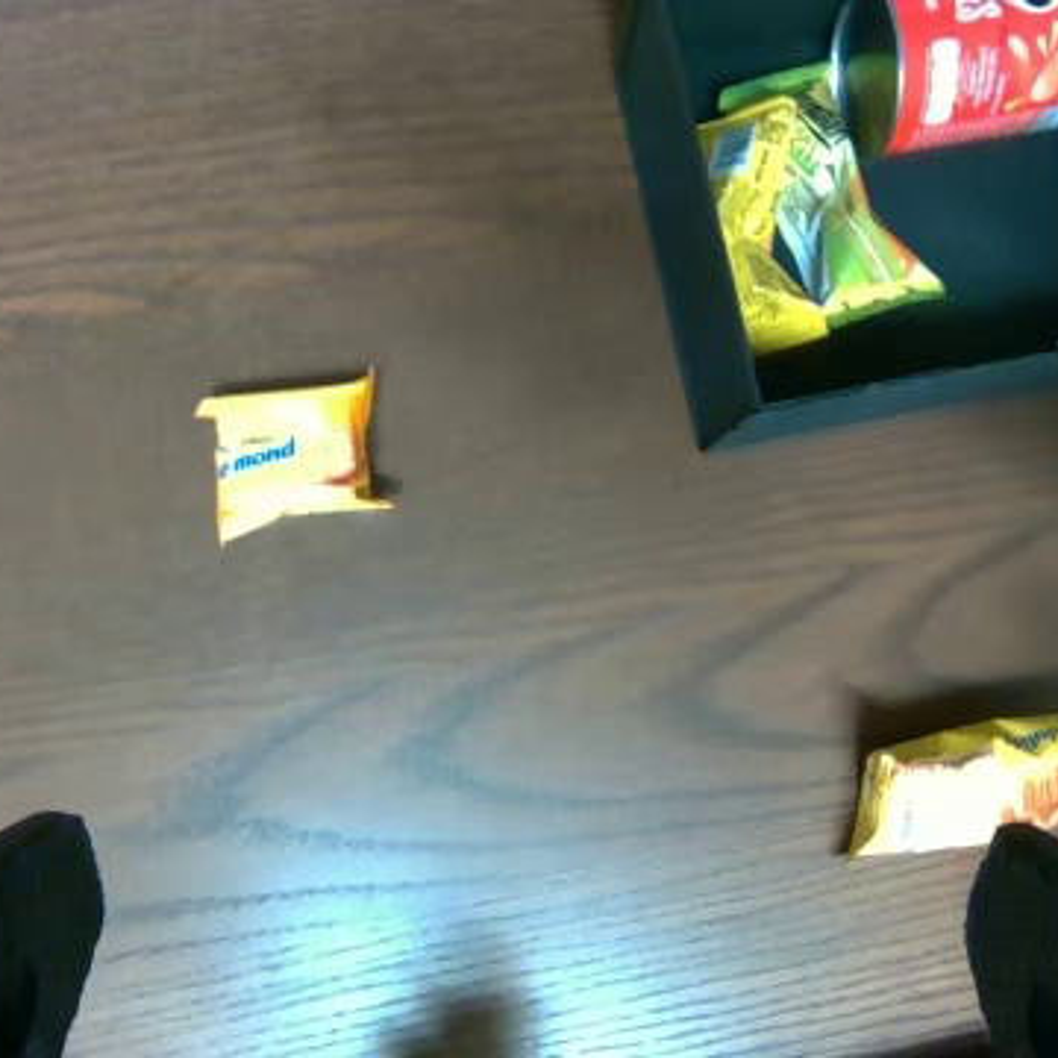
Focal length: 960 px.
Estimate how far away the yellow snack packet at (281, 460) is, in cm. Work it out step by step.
Physical size ≈ 5.9 cm
Edges: (219, 471), (361, 446)
Size in the image = √((361 − 219)² + (471 − 446)²) = 144 px
Depth = focal length × physical size ÷ size in the image = 960 × 5.9 ÷ 144 = 39.3 cm
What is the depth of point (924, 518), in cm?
41.6
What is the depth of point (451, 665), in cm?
40.5
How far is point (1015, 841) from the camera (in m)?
0.088
